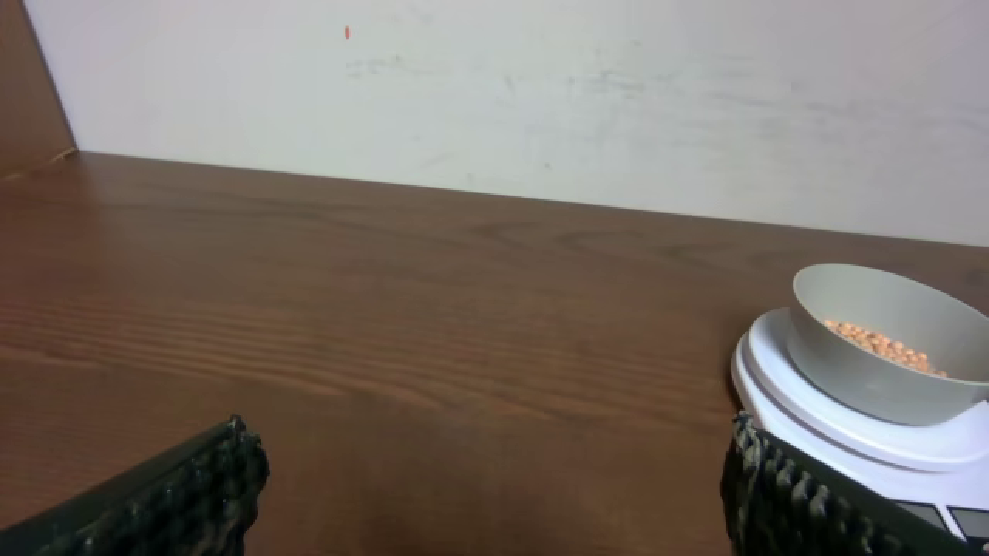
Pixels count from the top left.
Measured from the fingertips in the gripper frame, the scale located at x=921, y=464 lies 23.4 centimeters right, 14.0 centimeters down and 13.1 centimeters forward.
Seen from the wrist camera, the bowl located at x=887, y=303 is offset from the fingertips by 26.9 centimeters right.
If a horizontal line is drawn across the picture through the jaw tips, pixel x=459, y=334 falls above it.
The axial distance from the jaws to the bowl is 23.1 centimeters.
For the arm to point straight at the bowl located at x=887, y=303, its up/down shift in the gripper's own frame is 9.4 centimeters down.
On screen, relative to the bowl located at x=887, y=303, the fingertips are lower.
